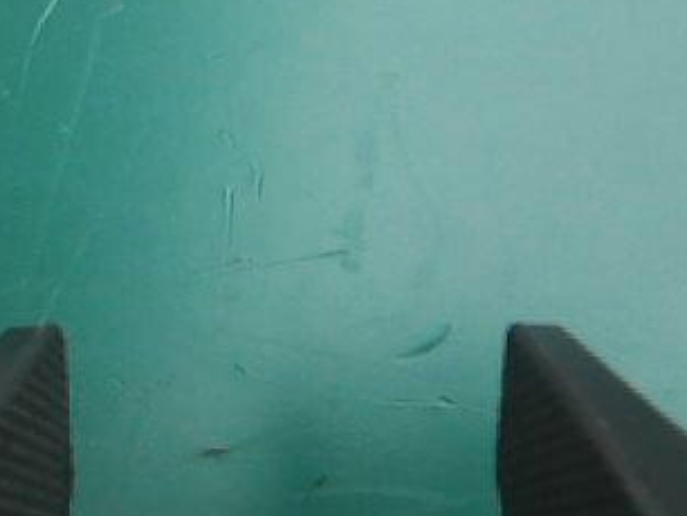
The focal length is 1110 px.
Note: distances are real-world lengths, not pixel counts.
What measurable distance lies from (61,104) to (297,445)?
0.270 feet

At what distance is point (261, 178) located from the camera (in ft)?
0.708

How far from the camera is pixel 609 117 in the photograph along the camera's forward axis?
21.1cm

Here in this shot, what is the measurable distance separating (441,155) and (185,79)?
54mm

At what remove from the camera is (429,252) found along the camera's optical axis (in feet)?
0.693

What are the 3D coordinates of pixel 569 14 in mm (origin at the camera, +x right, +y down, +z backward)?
(44, -47, -215)

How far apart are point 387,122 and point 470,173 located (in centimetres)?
1.9

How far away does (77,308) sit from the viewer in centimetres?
21.6

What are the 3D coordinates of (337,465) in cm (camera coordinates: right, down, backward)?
(-0.1, 3.7, -20.8)

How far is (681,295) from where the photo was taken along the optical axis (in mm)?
206

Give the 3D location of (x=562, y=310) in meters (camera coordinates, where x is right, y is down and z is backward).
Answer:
(0.039, 0.009, -0.208)

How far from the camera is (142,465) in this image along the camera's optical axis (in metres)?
0.211

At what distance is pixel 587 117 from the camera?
0.212 metres

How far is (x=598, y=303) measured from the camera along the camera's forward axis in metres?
0.207

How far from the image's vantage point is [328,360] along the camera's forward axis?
0.210 meters

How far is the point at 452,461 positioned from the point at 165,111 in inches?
3.39

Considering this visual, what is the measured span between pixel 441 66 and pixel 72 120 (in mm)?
75

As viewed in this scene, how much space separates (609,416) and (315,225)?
119 mm
